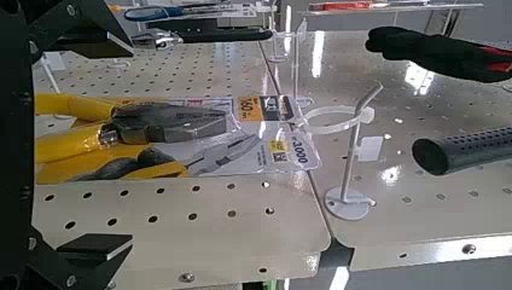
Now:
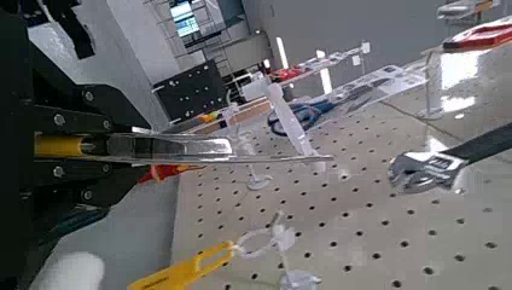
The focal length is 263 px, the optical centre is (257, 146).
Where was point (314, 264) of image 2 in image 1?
hidden
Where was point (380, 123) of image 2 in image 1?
[240, 56]
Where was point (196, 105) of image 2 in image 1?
hidden
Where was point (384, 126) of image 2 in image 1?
[240, 57]
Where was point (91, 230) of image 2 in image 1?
out of view
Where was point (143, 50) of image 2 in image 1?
out of view
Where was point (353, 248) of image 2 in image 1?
hidden
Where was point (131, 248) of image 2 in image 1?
out of view
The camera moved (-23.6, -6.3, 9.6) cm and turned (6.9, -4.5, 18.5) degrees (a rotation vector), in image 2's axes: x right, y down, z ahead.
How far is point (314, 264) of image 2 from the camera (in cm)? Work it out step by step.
In image 1: hidden, so can't triangulate
Depth by eye ≈ 25.4 cm
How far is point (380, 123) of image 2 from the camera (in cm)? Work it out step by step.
In image 1: (240, 56)
Lens distortion: small
With the camera's turn undone = (240, 56) rotated by (-6.9, 4.5, -18.5) degrees = (239, 96)
Disparity in x = 239 − 380 = -141 px
Pixels from centre = 239 − 257 = -18 px
Depth = (focal length × move right − pixels from centre × move ahead) / disparity = (263 × (-23.6) − (-18) × 9.6) / (-141) = (-6206.8 − (-172.8)) / (-141) = -6034 / (-141) = 42.8 cm
